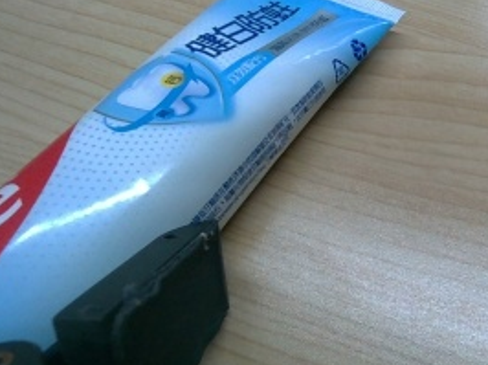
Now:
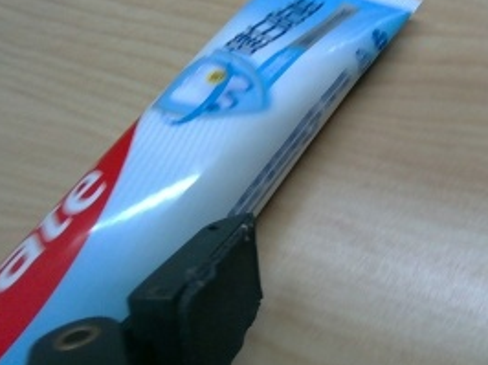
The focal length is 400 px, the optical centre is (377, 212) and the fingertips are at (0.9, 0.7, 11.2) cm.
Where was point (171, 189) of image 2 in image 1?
[110, 202]
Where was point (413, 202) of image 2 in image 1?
[391, 227]
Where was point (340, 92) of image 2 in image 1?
[313, 104]
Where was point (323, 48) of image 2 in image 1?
[297, 55]
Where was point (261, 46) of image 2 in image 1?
[226, 50]
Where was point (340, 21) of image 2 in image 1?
[317, 27]
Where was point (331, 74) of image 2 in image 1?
[304, 83]
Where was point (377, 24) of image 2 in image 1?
[356, 34]
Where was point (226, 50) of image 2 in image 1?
[186, 51]
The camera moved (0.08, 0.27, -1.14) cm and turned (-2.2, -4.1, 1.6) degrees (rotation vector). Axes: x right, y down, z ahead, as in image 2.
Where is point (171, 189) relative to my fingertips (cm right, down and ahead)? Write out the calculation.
Same point in image 1: (110, 202)
Lens distortion: small
With the camera's turn undone = (110, 202) rotated by (2.2, 4.1, -1.6) degrees = (149, 194)
Parallax in x = 149 - 171 = -22 px
Pixels from centre = 149 - 377 = -228 px
Depth = (focal length * move right - pixels from centre * move ahead) / parallax = (400 * 0.08 - (-228) * (-1.14)) / (-22) = (32 - 259.92) / (-22) = -227.92 / (-22) = 10.4 cm
Right of the camera = (x - centre x) * depth / focal length = (171 - 377) * 10.4 / 400 = -5.4 cm
Down from the camera = (y - centre y) * depth / focal length = (189 - 212) * 10.4 / 400 = -0.6 cm
From the fingertips = (right, down, depth) - fingertips = (-5.4, -0.6, 10.4) - (0.9, 0.7, 11.2) = (-6.3, -1.3, -0.8) cm
Would the fingertips close on that exact spot? no
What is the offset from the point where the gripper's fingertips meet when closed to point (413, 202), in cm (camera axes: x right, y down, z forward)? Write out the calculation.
Same point in image 1: (391, 227)
Lens distortion: small
With the camera's turn undone = (391, 227) rotated by (2.2, 4.1, -1.6) degrees = (420, 211)
Parallax in y = 211 - 202 = 9 px, too small to triangulate
Depth by eye: about 12.0 cm
Right of the camera = (x - centre x) * depth / focal length = (413 - 377) * 12.0 / 400 = 1.1 cm
Down from the camera = (y - centre y) * depth / focal length = (202 - 212) * 12.0 / 400 = -0.3 cm
From the fingertips = (right, down, depth) - fingertips = (1.1, -0.3, 12.0) - (0.9, 0.7, 11.2) = (0.2, -1.0, 0.8) cm
Would the fingertips close on that exact spot? maybe
